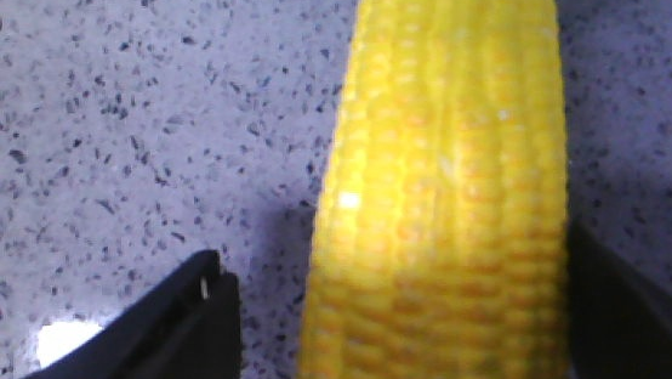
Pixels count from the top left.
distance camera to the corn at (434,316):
0.10 metres
